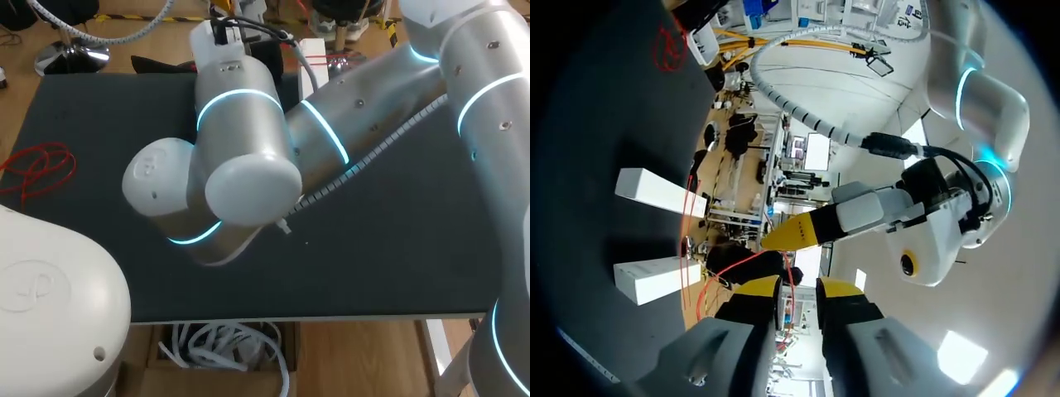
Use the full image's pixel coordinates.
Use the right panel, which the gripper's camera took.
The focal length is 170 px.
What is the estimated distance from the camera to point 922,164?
0.133m

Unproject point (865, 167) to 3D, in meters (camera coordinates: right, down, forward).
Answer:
(1.718, -0.918, 4.290)

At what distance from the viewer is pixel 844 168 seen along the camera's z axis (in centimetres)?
599.8

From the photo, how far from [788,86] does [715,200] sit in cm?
208.4

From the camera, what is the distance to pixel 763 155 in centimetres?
428.3

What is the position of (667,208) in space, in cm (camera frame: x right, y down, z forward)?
(-30.5, 1.3, 31.8)

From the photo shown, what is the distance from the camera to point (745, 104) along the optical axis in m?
2.484

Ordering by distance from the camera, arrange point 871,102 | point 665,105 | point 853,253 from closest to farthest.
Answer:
point 665,105, point 871,102, point 853,253

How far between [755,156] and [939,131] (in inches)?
137.05

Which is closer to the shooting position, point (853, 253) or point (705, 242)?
point (705, 242)

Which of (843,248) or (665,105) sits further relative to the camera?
(843,248)

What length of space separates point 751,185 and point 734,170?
3.476 feet

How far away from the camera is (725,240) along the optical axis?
2.556m

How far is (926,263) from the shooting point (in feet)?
0.349

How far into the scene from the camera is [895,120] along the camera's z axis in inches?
100.41

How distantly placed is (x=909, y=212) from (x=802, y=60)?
8.375 feet

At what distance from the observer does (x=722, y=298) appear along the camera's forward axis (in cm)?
242.0
